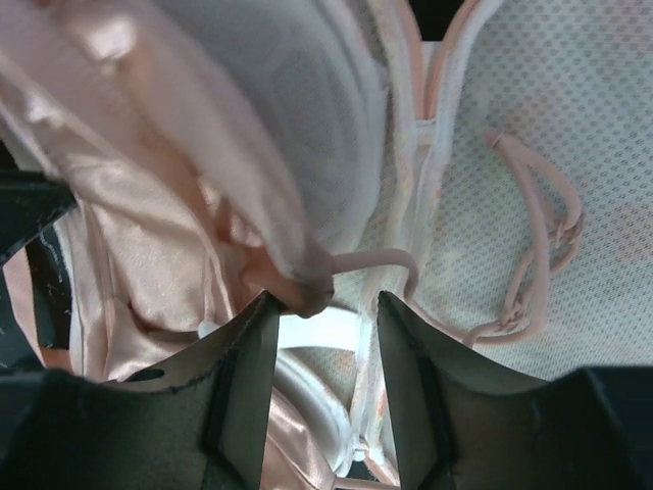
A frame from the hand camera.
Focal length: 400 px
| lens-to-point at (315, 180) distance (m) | 0.150 |
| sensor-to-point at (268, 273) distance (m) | 0.144 |
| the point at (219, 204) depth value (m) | 0.144 |
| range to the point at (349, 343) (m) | 0.179 |
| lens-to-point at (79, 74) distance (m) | 0.132 |
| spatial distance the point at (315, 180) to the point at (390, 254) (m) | 0.040 |
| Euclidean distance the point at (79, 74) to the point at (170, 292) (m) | 0.088 |
